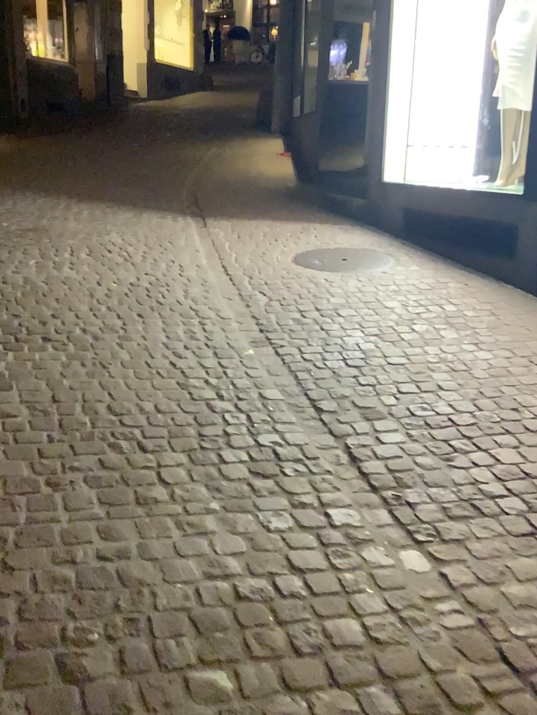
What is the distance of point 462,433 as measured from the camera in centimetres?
303

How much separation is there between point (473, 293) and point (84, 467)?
9.56 ft

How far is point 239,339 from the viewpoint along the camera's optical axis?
387 centimetres

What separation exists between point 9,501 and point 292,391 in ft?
4.41

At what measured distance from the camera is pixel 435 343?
3.93 meters

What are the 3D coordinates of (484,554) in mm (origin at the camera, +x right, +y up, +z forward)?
(616, -561, 2296)

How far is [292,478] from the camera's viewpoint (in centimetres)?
264

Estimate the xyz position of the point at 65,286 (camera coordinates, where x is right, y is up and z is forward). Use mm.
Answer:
(-1098, 385, 4342)

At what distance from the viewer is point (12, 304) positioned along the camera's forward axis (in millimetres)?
3953

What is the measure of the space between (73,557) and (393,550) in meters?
0.89

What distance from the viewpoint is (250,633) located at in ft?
6.21

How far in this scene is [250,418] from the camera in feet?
9.99

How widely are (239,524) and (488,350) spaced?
195 centimetres

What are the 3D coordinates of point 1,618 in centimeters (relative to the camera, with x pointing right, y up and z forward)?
(-61, -60, 183)

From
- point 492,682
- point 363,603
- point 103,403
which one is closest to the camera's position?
point 492,682

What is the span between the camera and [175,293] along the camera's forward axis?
4465mm

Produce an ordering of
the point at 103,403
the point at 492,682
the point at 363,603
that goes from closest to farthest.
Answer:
the point at 492,682 → the point at 363,603 → the point at 103,403

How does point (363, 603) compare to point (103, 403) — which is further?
point (103, 403)

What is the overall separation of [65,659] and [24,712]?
0.52 feet

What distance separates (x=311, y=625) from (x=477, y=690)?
0.40m

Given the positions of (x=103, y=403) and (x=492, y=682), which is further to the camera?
(x=103, y=403)

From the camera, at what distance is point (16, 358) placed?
3.32 meters
